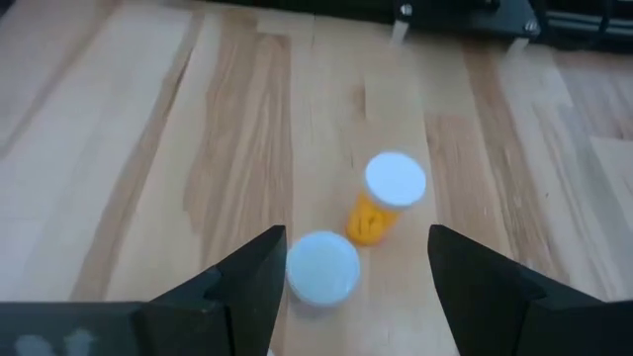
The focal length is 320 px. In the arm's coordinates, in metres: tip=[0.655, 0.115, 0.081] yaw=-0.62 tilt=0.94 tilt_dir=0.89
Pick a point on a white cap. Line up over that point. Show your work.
White cap: pixel (323, 262)
Where the gripper would land: (344, 246)
Error right in the picture ~ -0.007 m
Error up in the picture ~ -0.006 m
Picture right, in the arm's axes = (cos(yaw), sin(yaw)) = (cos(-0.62), sin(-0.62)) = (0.814, -0.581)
Picture up, in the arm's axes = (-sin(yaw), cos(yaw)) = (0.581, 0.814)
Move = error right * picture right + error up * picture up = -0.007 * (0.814, -0.581) + (-0.006) * (0.581, 0.814) = (-0.009, -0.001) m
Target = tip + move = (0.655, 0.115) + (-0.009, -0.001) = (0.646, 0.114) m
Distance to move = sqrt((-0.009)**2 + (-0.001)**2) = 0.009 m
Lined up to begin with (within 0.02 m)? 0.009 < 0.02, so yes
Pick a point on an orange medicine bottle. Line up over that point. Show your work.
Orange medicine bottle: pixel (394, 173)
Where the gripper would land: (344, 246)
Error right in the picture ~ 0.023 m
Error up in the picture ~ 0.033 m
Picture right, in the arm's axes = (cos(yaw), sin(yaw)) = (cos(-0.62), sin(-0.62)) = (0.814, -0.581)
Picture up, in the arm's axes = (-sin(yaw), cos(yaw)) = (0.581, 0.814)
Move = error right * picture right + error up * picture up = 0.023 * (0.814, -0.581) + 0.033 * (0.581, 0.814) = (0.038, 0.013) m
Target = tip + move = (0.655, 0.115) + (0.038, 0.013) = (0.693, 0.128) m
Distance to move = sqrt(0.038**2 + 0.013**2) = 0.040 m
Lined up to begin with (within 0.02 m)? 0.040 >= 0.02, so no
